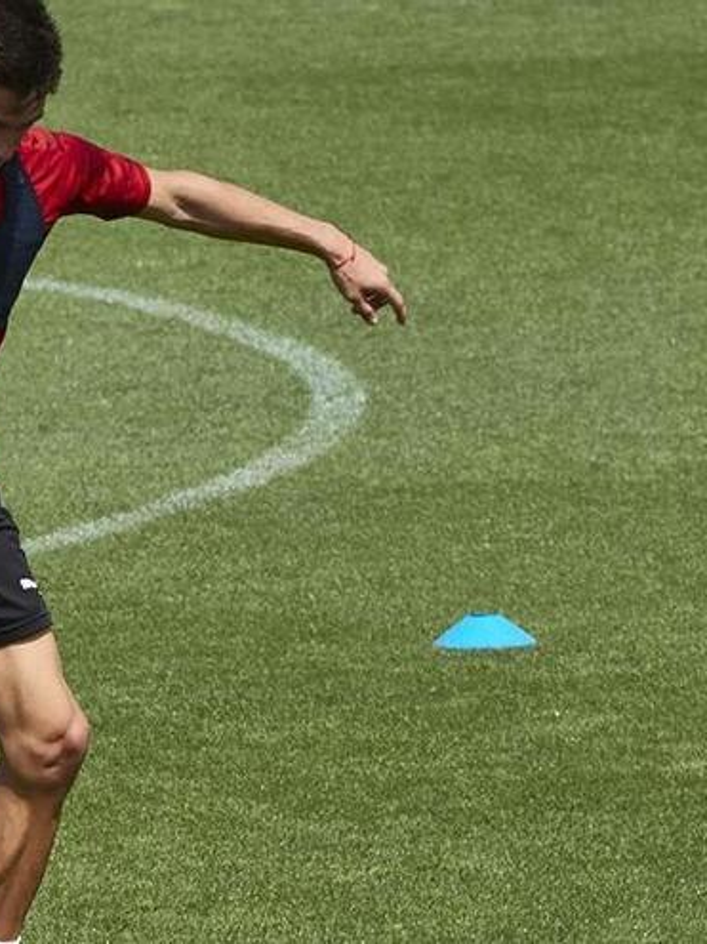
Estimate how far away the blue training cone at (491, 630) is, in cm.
2201.6
